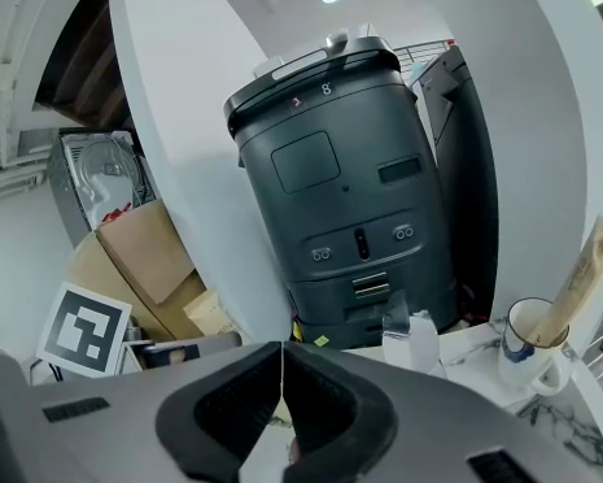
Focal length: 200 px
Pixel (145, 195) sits 112.7 cm from the camera.
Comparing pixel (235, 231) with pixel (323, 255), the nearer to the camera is pixel (323, 255).
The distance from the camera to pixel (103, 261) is 36.7 cm.
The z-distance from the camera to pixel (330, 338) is 64.7 cm.
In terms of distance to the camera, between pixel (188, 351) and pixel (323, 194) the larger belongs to pixel (323, 194).
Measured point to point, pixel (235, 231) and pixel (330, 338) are 51.1 cm apart.
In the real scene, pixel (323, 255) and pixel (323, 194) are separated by 16.9 cm, point to point.
